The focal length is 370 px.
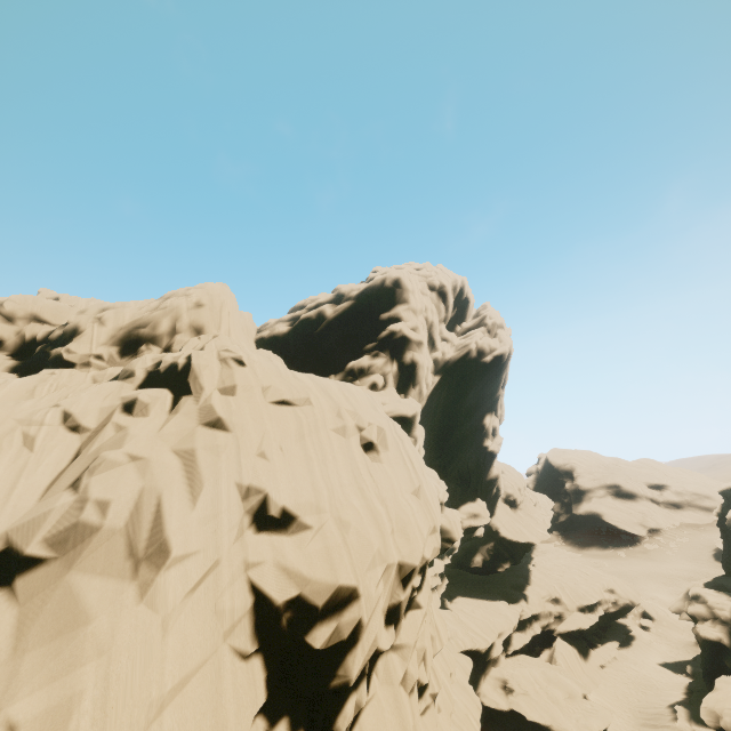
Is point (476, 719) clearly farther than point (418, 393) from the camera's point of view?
No

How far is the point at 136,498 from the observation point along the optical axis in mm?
9852

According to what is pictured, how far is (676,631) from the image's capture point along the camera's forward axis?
1895 inches

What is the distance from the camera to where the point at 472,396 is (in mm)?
41656

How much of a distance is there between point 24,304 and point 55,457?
22.2m

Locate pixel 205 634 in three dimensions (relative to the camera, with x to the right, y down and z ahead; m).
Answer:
(-3.84, 6.43, 8.74)

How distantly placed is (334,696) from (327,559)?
3496mm

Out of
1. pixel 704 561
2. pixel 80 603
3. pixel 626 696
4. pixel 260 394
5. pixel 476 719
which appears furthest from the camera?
pixel 704 561

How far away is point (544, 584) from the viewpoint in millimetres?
46156

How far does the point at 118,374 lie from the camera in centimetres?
1838

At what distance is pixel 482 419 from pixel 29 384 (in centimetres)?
4031

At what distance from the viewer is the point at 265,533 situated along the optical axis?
11203mm

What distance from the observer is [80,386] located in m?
17.3

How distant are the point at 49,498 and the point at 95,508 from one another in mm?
1996

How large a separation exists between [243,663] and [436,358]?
31400mm

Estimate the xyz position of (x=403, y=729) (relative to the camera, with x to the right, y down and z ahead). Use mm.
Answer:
(1171, 11135, 11188)

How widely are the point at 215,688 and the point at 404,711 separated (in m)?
6.61

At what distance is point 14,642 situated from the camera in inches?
292

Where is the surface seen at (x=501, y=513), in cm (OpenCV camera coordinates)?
(1850, 2004, 4953)

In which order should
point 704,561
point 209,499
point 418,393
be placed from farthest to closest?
point 704,561, point 418,393, point 209,499

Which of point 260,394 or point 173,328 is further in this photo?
point 173,328

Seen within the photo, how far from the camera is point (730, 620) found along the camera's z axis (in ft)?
107

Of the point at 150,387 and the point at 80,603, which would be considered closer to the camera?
the point at 80,603
